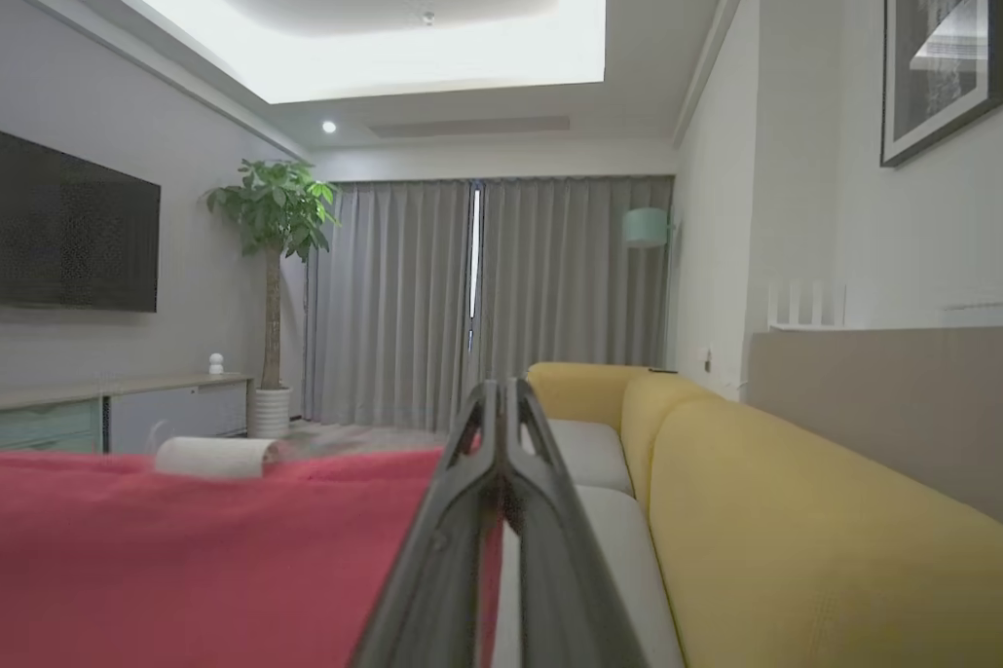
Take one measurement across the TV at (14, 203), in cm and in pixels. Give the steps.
True span ≈ 69.1 cm
Edges: (8, 304), (18, 138)
Span in pixels = √((18 − 8)² + (304 − 138)²) = 166 px
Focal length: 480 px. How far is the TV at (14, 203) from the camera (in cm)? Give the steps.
Distance = focal length × true span ÷ span in pixels = 480 × 69.1 ÷ 166 = 199.8 cm
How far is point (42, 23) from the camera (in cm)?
200.9
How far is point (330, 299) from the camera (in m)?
4.015
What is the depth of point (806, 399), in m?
1.161
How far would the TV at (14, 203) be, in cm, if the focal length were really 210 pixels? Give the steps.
Distance = focal length × true span ÷ span in pixels = 210 × 69.1 ÷ 166 = 87.4 cm
